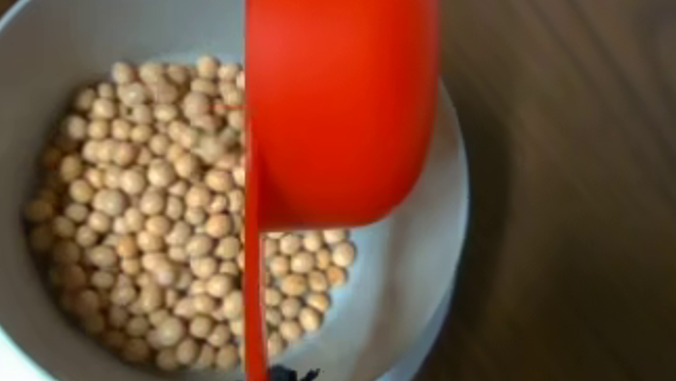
Query: am i right that the spot at (312,7) is further from camera than the spot at (338,310)
Result: no
Query: am i right that the spot at (308,260) is further from camera than the red scoop @ (333,36)
Result: yes
Query: am i right that the spot at (520,245) is further from camera than the spot at (436,287)
Result: yes
Query: am i right that the spot at (176,373) is further from camera than the spot at (321,120)
Result: yes
Query: I want to know how far the spot at (436,287) is from the red scoop @ (333,36). In millimeters, please. Leave out the unit.
Result: 74
